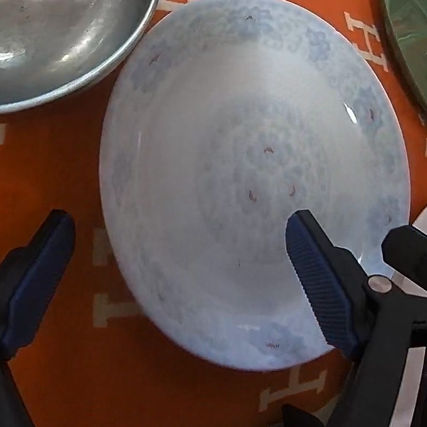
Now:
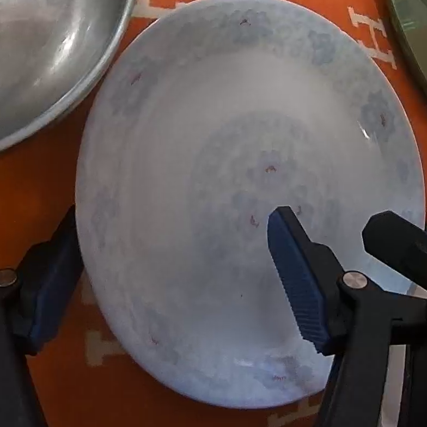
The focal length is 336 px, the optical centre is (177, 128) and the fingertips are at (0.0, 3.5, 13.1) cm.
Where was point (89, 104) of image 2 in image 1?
[114, 77]
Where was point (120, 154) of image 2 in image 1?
[138, 124]
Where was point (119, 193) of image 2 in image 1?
[135, 159]
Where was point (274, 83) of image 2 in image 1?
[274, 74]
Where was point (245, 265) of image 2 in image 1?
[243, 236]
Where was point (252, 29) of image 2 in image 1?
[256, 25]
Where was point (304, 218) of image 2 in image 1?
[298, 196]
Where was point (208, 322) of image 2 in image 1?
[208, 285]
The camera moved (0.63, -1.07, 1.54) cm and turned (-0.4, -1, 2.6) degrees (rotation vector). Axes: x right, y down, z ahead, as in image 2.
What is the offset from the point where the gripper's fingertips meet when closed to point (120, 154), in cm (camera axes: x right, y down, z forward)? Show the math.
Match in image 1: (138, 124)
Lens distortion: small
Without the rotation = (138, 124) rotated by (0.4, 1, -2.6) degrees = (144, 123)
Shift in y = 123 - 154 = -31 px
Pixels from centre = 123 - 128 = -5 px
Depth = (focal length * move down - pixels from centre * move ahead) / shift = (336 * (-1.07) - (-5) * 1.54) / (-31) = (-359.52 - (-7.7)) / (-31) = -351.82 / (-31) = 11.3 cm
Right of the camera = (x - centre x) * depth / focal length = (120 - 177) * 11.3 / 336 = -1.9 cm
Down from the camera = (y - centre y) * depth / focal length = (154 - 128) * 11.3 / 336 = 0.9 cm
From the fingertips = (right, down, depth) - fingertips = (-1.9, 0.9, 11.3) - (0.0, 3.5, 13.1) = (-1.9, -2.6, -1.8) cm
Between the fingers? no
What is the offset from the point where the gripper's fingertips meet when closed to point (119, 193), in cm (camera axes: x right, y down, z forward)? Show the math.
Match in image 1: (135, 159)
Lens distortion: small
Without the rotation = (135, 159) rotated by (0.4, 1, -2.6) degrees = (142, 158)
Shift in y = 158 - 193 = -35 px
Pixels from centre = 158 - 128 = 30 px
Depth = (focal length * move down - pixels from centre * move ahead) / shift = (336 * (-1.07) - 30 * 1.54) / (-35) = (-359.52 - 46.2) / (-35) = -405.72 / (-35) = 11.6 cm
Right of the camera = (x - centre x) * depth / focal length = (119 - 177) * 11.6 / 336 = -2.0 cm
Down from the camera = (y - centre y) * depth / focal length = (193 - 128) * 11.6 / 336 = 2.2 cm
From the fingertips = (right, down, depth) - fingertips = (-2.0, 2.2, 11.6) - (0.0, 3.5, 13.1) = (-2.0, -1.3, -1.5) cm
Between the fingers? maybe
